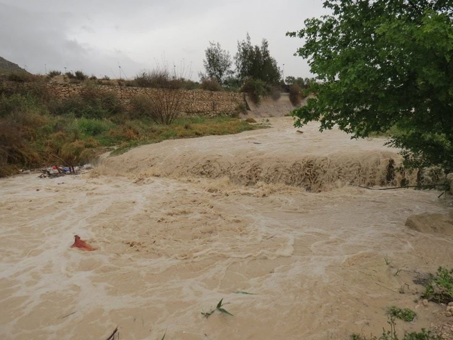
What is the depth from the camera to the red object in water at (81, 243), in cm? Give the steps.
Edge pixels: (73, 241), (95, 249)
True size parallel to the image plane ~ 33.4 cm
Apparent size = sqrt((95 - 73)**2 + (249 - 241)**2) = 23 px
Focal length ~ 300 px
Depth = focal length * true size / apparent size = 300 * 33.4 / 23 = 435.7 cm
